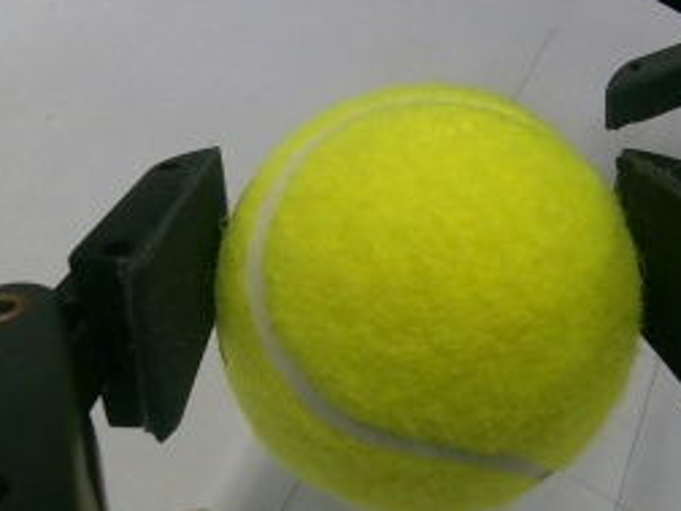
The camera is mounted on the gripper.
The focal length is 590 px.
Query: how far away is pixel (576, 52) from the camera in this shot
(Unit: centimeters)
Result: 27.3 cm
Query: How far from pixel (285, 206) is the yellow tennis ball at (431, 293) in centimeters?
Result: 1.9 cm
Query: Is it the case that pixel (552, 328) lies farther from the camera than pixel (558, 33)? Reply YES or NO.
Result: NO
Query: Give me the depth of the yellow tennis ball at (431, 293). (Unit: centimeters)
Result: 6.0 cm
